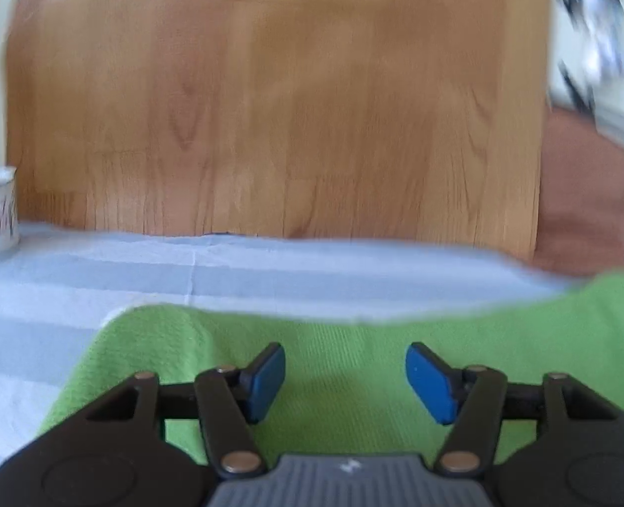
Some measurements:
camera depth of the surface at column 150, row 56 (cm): 36.7
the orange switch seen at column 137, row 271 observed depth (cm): Not in view.
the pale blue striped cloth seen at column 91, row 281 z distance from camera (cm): 29.9
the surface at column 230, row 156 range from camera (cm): 43.4
